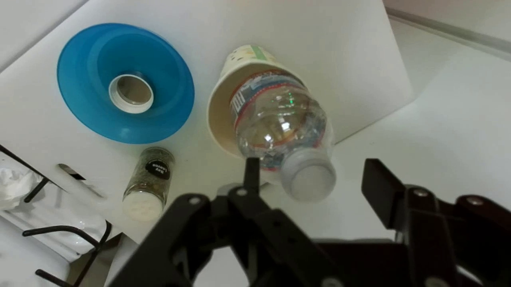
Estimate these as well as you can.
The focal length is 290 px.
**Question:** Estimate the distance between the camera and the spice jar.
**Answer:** approximately 31.0 cm

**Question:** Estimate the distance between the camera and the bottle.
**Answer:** approximately 17.9 cm

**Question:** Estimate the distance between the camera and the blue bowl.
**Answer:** approximately 32.2 cm

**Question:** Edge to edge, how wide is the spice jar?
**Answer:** approximately 4.1 cm

